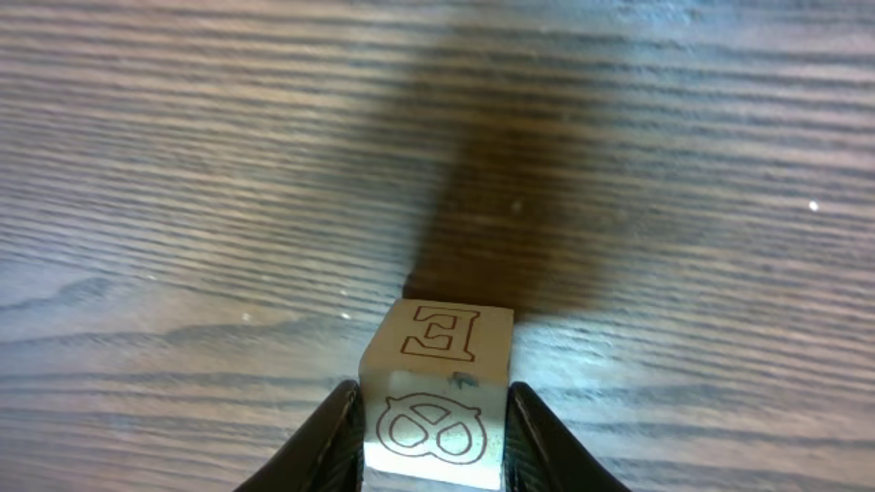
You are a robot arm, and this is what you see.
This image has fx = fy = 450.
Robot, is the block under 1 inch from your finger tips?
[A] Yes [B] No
A
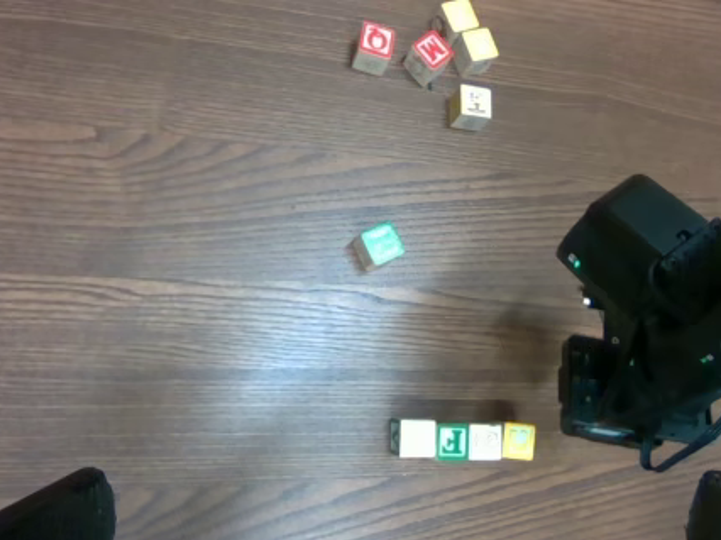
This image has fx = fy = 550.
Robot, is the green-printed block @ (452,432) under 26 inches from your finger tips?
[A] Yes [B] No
A
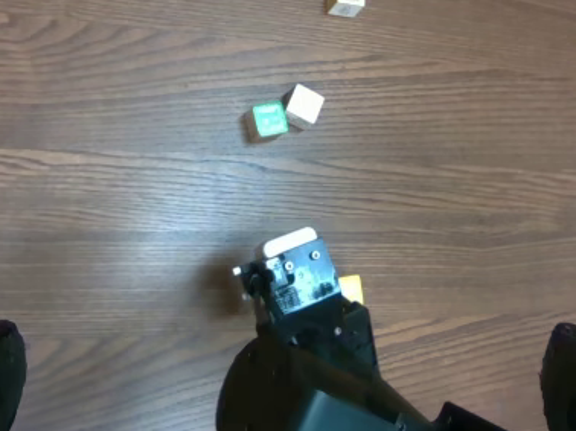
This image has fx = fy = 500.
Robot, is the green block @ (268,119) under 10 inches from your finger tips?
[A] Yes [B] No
B
